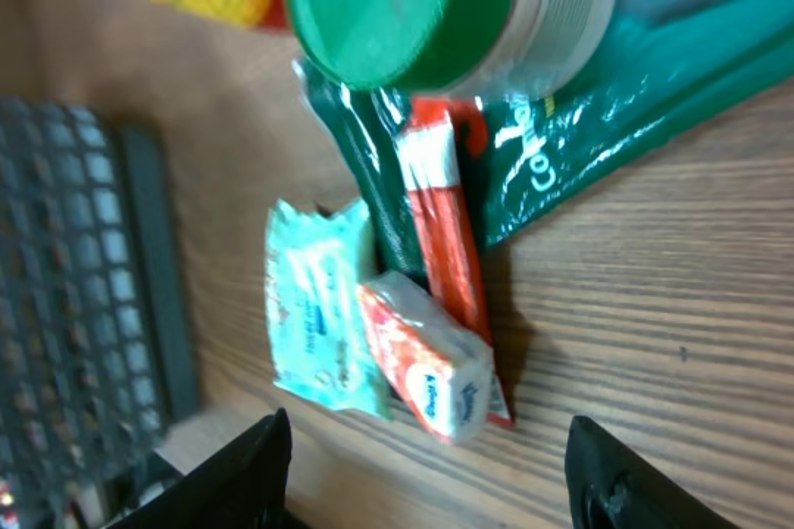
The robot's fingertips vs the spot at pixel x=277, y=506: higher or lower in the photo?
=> higher
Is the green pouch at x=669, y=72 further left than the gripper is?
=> no
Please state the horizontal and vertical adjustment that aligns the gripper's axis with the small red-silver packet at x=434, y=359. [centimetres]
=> 0.2 cm right, 4.4 cm down
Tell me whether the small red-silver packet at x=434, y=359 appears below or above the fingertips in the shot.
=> above
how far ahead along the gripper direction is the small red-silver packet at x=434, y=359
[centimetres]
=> around 8.8 cm
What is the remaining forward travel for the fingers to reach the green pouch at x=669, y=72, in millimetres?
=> around 84 mm
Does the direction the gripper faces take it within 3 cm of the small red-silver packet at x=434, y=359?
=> no
